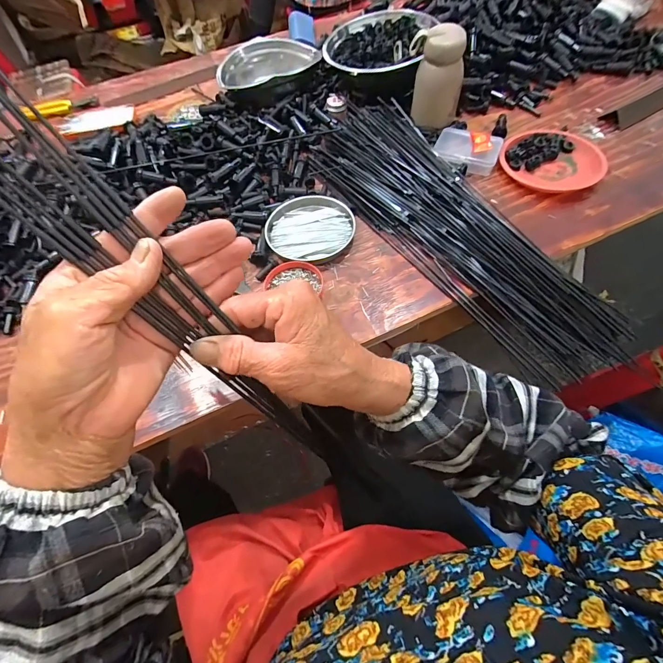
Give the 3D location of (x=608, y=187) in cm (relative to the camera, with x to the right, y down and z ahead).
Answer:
(43.0, -22.4, 55.1)

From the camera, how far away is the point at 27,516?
0.172m

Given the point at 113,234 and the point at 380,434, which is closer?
the point at 113,234

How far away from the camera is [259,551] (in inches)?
20.94

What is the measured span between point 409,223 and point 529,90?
439 mm

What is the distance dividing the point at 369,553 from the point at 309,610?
0.091m

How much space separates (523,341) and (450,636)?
12.94 inches

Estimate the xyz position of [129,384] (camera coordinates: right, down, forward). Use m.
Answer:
(-0.113, 0.030, 0.198)

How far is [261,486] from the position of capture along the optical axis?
1.130m

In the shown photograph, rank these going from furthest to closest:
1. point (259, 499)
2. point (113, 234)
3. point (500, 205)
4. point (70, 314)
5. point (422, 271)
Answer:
point (259, 499) → point (500, 205) → point (422, 271) → point (113, 234) → point (70, 314)

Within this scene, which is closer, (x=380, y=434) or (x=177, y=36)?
(x=380, y=434)

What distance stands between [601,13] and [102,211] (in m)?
1.144

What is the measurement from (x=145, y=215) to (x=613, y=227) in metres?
0.608

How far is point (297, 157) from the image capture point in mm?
648

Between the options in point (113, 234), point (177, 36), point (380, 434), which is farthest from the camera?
point (177, 36)

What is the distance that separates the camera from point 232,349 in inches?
8.61

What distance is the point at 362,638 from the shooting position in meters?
0.242

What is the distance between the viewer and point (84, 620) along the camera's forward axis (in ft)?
0.615

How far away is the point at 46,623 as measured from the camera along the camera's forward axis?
0.168 m

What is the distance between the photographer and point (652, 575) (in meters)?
0.182

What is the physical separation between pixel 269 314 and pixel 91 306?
91mm

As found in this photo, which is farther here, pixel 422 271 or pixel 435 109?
pixel 435 109

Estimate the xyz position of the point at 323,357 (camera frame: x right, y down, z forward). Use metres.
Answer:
(-0.005, 0.016, 0.214)
